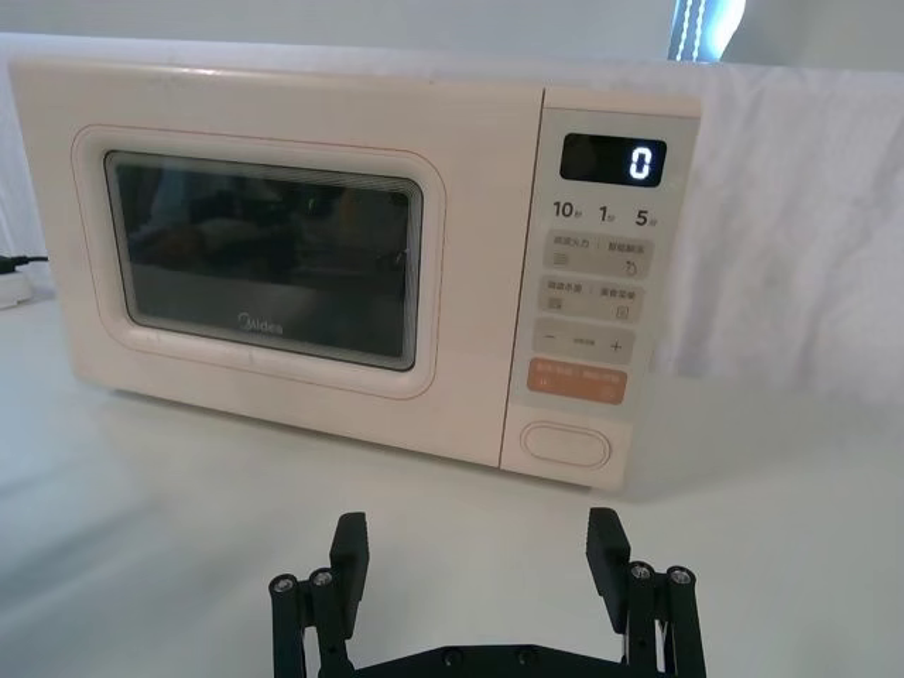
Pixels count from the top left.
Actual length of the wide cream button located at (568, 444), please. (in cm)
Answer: 5.8
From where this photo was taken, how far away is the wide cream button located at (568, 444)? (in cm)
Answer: 35.7
